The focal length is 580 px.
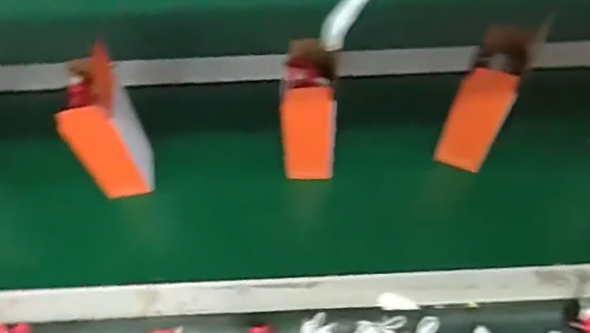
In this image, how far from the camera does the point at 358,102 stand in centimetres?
84.9

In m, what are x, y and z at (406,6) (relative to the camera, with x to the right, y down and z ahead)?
(0.269, -0.385, 1.390)

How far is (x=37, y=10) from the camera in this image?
100.5 cm

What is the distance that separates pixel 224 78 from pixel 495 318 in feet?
1.660

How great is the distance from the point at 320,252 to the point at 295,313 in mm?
202

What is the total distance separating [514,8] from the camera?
1277 mm

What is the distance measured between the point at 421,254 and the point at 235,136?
337mm

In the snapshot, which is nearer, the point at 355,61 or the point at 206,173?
the point at 355,61

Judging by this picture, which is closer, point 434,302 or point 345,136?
point 434,302

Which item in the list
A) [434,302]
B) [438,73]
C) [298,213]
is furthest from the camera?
[298,213]

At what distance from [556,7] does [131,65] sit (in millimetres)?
897

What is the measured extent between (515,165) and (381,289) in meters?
0.304

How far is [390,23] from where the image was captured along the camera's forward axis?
141.5 centimetres

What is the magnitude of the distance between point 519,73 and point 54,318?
1.972ft

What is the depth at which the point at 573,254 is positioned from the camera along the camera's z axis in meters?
0.878

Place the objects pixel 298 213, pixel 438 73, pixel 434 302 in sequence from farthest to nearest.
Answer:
pixel 298 213 > pixel 438 73 > pixel 434 302

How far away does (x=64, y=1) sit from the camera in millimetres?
994

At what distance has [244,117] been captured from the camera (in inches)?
35.27

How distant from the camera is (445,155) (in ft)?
2.420

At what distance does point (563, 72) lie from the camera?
2.464ft

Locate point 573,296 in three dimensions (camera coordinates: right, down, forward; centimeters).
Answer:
(32.8, 15.3, 68.2)

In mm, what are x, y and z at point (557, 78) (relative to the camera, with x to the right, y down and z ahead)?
(345, -115, 758)
